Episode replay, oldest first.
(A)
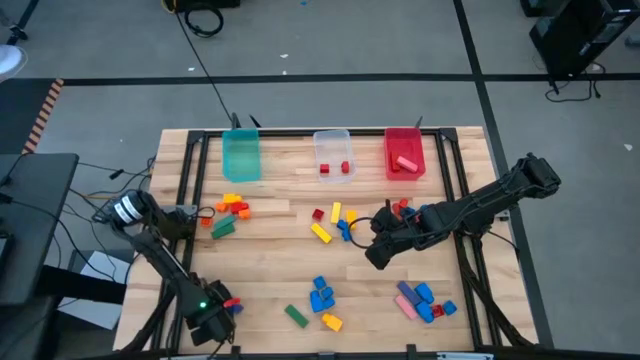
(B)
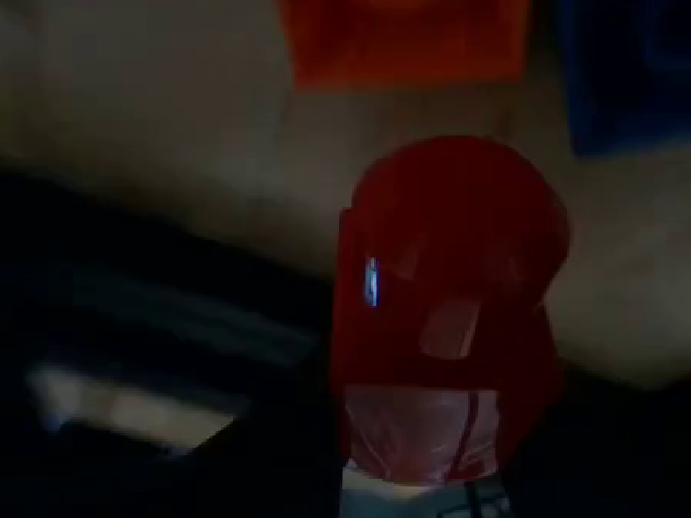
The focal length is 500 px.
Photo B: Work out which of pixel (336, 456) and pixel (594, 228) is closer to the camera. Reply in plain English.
Pixel (336, 456) is nearer.
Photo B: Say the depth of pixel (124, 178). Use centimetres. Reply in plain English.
Depth: 13.1 centimeters.
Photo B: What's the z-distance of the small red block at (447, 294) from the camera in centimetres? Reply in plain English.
I'd say 6.4 centimeters.
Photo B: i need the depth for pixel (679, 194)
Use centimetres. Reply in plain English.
Estimated at 10.7 centimeters.
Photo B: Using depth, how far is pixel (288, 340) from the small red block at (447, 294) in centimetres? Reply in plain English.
Roughly 8.9 centimeters.
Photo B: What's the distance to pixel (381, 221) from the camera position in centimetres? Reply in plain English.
I'd estimate 6.6 centimeters.
